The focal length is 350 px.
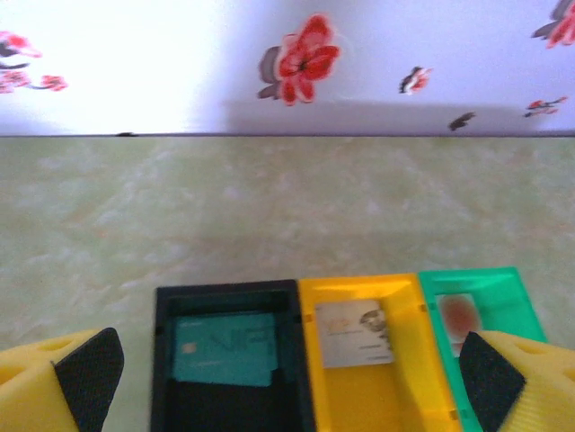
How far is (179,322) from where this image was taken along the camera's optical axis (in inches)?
13.22

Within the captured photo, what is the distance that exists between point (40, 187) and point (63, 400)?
38.2 cm

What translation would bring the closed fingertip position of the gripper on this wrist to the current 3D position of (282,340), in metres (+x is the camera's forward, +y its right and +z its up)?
(0.232, -0.006, -0.086)

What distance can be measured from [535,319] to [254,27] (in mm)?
399

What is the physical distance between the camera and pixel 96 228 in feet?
1.226

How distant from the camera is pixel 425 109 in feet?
1.654

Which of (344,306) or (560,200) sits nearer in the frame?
(344,306)

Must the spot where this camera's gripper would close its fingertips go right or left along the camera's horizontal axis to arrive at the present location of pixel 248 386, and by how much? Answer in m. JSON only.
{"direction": "left", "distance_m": 0.038}

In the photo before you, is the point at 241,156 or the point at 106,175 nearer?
the point at 106,175

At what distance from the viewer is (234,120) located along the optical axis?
17.70 inches

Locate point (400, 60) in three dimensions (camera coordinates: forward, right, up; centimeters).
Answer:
(41.3, 13.3, 18.2)

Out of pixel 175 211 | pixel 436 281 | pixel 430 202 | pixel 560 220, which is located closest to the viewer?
pixel 436 281

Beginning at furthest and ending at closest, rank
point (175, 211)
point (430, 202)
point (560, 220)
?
point (560, 220) > point (430, 202) > point (175, 211)

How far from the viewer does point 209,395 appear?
12.62 inches

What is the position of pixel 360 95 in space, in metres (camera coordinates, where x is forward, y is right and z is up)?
(0.454, 0.094, 0.154)

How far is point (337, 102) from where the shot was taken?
1.498 feet

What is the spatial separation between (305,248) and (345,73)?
21.2 centimetres

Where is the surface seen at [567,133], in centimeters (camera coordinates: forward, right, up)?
(64.4, 51.6, 15.1)

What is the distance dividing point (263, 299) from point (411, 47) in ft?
1.059

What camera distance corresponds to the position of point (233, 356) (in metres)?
0.334

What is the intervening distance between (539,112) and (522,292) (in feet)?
1.185

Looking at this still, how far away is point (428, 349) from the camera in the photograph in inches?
12.40

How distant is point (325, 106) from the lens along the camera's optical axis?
459 mm

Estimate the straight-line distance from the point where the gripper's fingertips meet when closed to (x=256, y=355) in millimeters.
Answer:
268

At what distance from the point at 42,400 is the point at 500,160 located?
636 millimetres

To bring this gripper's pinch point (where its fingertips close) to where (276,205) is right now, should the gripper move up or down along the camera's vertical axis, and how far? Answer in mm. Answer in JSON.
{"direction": "up", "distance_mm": 42}
